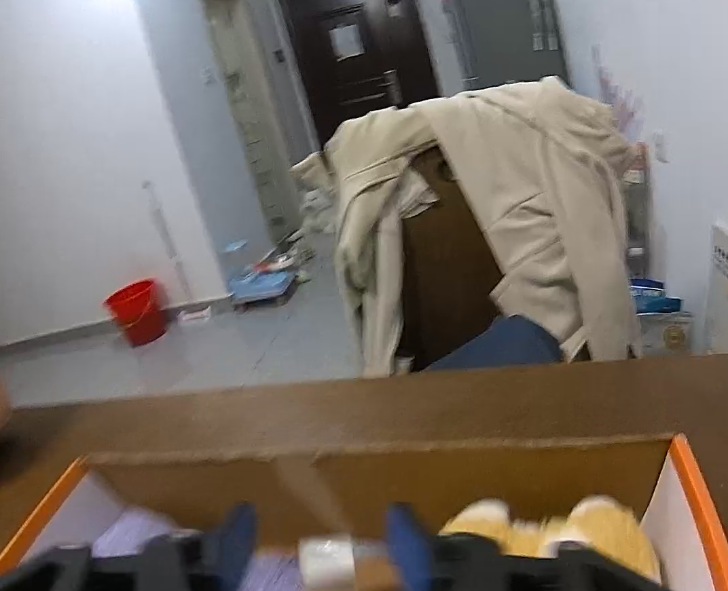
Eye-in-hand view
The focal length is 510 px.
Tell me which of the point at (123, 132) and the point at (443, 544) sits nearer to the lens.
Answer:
the point at (443, 544)
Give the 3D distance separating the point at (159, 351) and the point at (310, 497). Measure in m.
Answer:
Just about 2.492m.
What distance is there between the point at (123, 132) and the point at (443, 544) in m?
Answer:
I get 2.787m.
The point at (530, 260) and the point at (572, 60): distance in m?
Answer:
Somewhere around 2.017m.
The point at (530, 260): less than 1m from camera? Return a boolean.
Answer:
true
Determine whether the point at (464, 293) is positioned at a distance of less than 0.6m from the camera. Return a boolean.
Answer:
false
